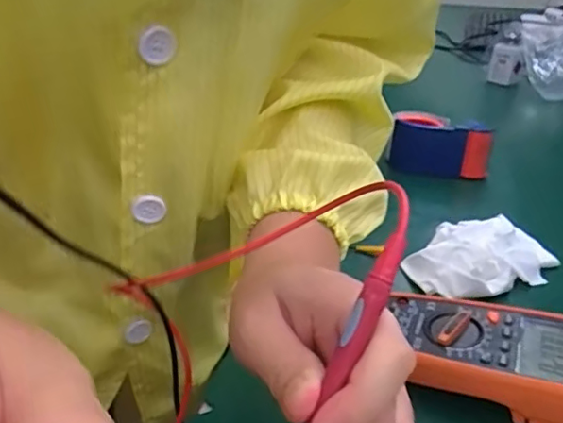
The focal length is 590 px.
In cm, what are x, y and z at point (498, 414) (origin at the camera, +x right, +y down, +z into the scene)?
(16.6, 15.5, 45.2)

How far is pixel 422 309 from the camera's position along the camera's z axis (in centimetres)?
51.0

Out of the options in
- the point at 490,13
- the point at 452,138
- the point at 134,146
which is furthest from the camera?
the point at 490,13

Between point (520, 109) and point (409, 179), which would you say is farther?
point (520, 109)

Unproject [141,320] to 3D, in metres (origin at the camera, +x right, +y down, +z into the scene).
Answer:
(-0.099, 0.077, 0.417)

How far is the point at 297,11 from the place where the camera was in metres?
0.337

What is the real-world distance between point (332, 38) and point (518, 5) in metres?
1.578

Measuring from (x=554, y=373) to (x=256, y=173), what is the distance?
0.883 ft

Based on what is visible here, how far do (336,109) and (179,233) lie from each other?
0.136 meters

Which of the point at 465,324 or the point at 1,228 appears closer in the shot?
the point at 1,228

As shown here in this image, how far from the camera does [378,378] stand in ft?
0.679

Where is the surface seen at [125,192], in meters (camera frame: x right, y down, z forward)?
(-0.092, -0.011, 0.346)

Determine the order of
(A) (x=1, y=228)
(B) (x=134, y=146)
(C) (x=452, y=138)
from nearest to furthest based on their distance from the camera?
(B) (x=134, y=146), (A) (x=1, y=228), (C) (x=452, y=138)

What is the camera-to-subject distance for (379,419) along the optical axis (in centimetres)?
20.9

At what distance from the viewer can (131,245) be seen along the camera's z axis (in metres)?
0.370

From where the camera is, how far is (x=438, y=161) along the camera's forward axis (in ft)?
2.721

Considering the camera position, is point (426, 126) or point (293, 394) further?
point (426, 126)

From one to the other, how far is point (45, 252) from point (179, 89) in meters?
0.153

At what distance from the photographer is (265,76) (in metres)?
0.340

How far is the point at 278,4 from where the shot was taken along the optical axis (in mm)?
323

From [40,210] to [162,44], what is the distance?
0.461 feet

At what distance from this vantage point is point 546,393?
1.381 feet
